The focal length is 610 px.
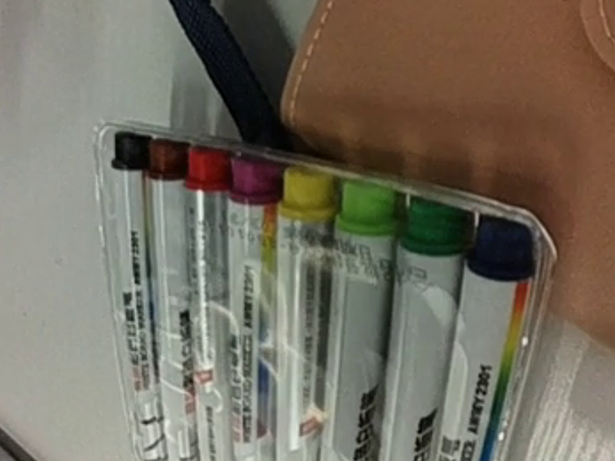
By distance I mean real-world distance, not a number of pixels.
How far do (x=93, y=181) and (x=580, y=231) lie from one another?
14.2cm

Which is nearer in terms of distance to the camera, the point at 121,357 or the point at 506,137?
the point at 506,137

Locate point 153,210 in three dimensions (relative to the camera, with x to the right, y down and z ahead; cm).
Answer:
(-3.4, -0.4, 13.1)

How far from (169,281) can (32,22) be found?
0.12 m

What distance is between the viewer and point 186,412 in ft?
0.48

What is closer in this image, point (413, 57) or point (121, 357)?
point (413, 57)

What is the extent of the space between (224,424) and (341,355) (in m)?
0.04

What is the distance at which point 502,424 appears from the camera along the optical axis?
9.4 cm

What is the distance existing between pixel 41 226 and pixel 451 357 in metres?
0.16

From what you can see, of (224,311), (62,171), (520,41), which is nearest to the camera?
(520,41)

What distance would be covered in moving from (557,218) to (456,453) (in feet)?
0.14

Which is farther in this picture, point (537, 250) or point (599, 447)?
point (599, 447)

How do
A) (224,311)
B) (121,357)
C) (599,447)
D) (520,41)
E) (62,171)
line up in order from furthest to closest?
1. (62,171)
2. (121,357)
3. (224,311)
4. (599,447)
5. (520,41)

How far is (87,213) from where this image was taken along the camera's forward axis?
183 millimetres

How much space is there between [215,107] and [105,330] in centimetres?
8.9

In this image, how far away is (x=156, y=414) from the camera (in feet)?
0.52

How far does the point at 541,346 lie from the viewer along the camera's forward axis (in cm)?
10.9

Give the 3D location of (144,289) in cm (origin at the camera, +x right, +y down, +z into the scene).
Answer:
(-3.9, 1.4, 14.2)

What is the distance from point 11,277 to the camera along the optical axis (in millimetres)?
223

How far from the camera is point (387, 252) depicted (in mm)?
98

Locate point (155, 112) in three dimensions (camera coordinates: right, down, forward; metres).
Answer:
(-0.040, -0.031, 0.157)

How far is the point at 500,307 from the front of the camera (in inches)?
3.42

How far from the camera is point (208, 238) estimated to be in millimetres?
123
